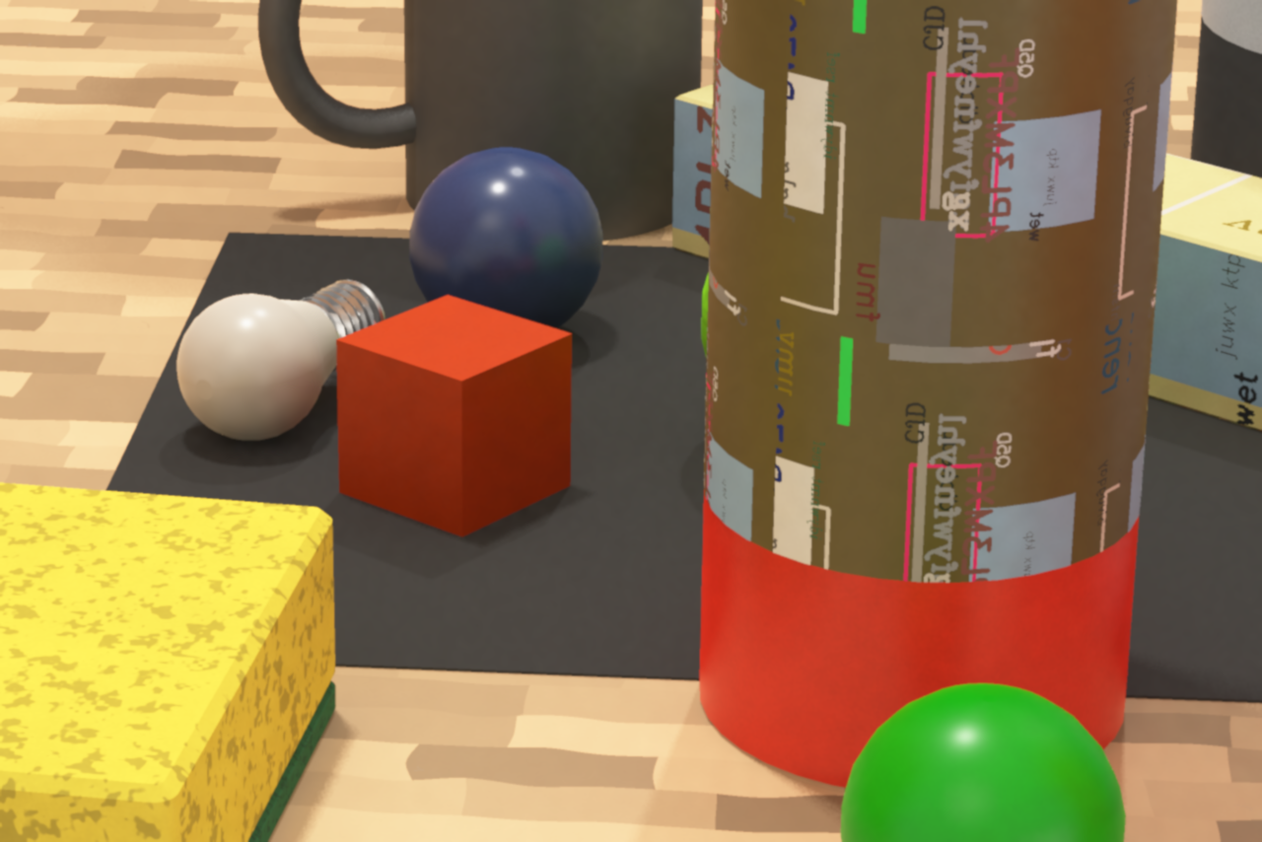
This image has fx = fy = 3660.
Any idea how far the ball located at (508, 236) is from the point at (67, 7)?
roughly 12.1 inches
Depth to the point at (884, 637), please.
Maybe 24.0 inches.
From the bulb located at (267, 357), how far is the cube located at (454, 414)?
roughly 2.1 inches
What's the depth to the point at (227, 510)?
About 24.9 inches from the camera.
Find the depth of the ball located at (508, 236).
The ball located at (508, 236) sits about 30.9 inches away.
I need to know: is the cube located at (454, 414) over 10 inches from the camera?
Yes.
